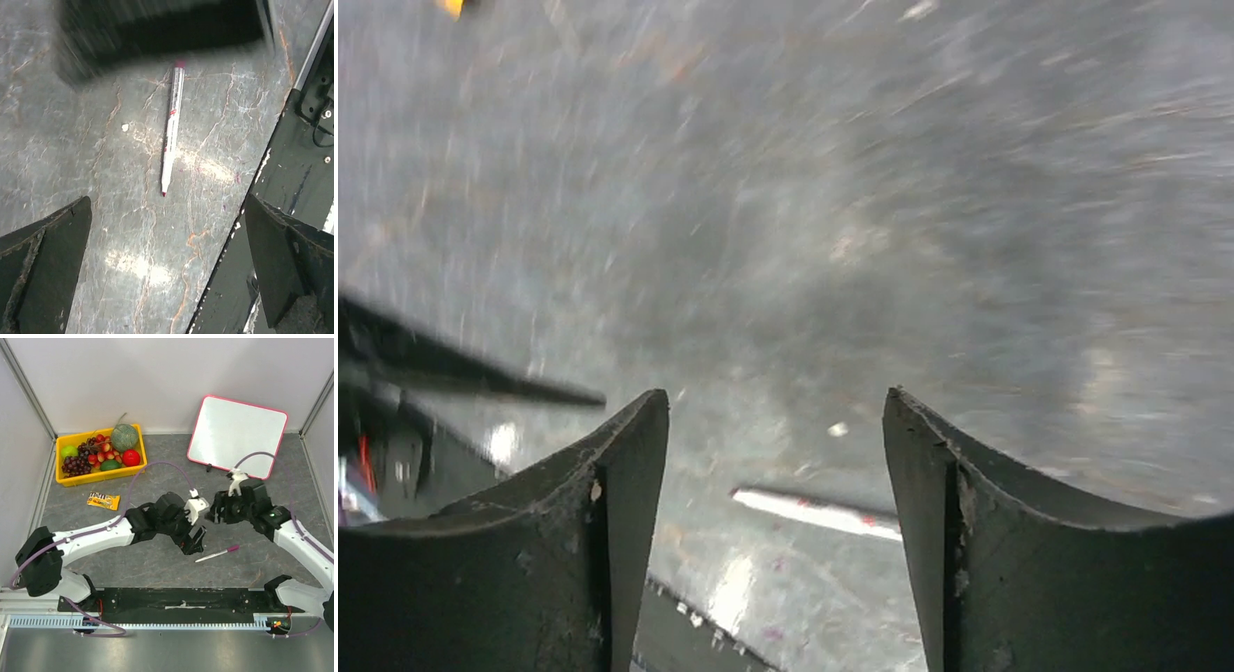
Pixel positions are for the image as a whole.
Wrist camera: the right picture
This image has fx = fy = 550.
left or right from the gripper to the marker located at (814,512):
Right
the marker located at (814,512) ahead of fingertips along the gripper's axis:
34 millimetres
